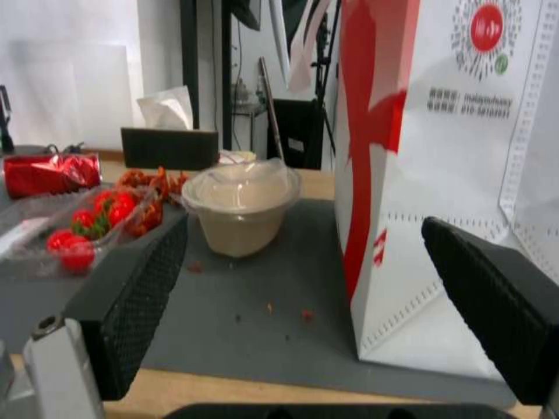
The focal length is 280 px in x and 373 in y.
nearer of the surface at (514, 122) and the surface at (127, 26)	the surface at (514, 122)
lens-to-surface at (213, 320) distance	12 inches
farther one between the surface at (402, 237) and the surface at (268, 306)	the surface at (268, 306)
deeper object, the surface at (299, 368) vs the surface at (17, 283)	the surface at (17, 283)
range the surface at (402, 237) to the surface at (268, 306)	7 inches
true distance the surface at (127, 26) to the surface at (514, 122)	35 inches
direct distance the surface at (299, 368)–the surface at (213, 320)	4 inches
